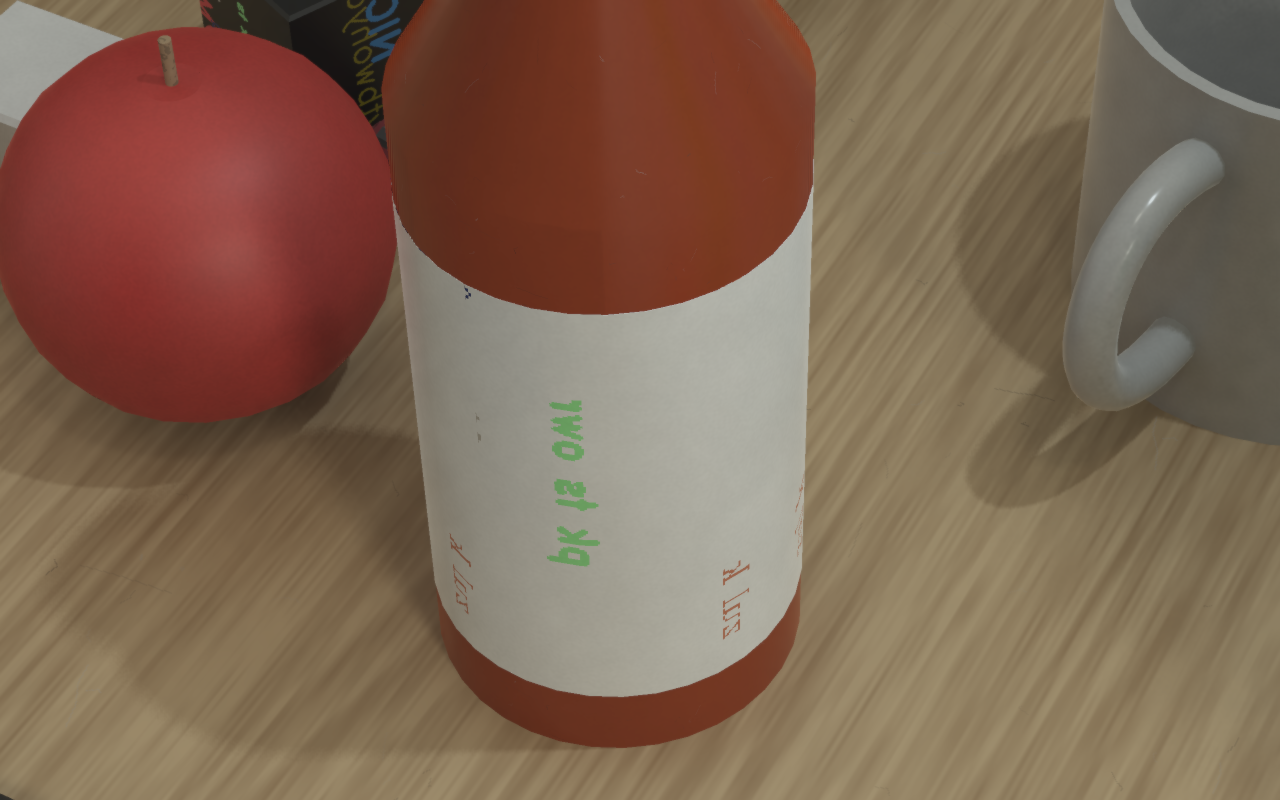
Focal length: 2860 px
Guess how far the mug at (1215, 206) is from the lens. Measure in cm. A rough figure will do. 53 centimeters
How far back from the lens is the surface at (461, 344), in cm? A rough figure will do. 45 centimeters
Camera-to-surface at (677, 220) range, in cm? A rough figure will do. 43 centimeters
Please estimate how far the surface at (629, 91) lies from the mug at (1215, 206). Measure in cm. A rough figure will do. 15 centimeters
